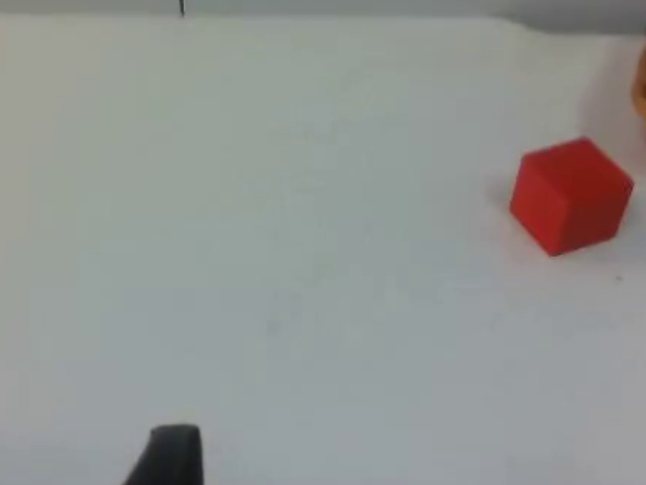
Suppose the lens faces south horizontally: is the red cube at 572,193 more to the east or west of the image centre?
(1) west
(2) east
1
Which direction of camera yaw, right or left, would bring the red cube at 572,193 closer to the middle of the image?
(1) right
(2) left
1
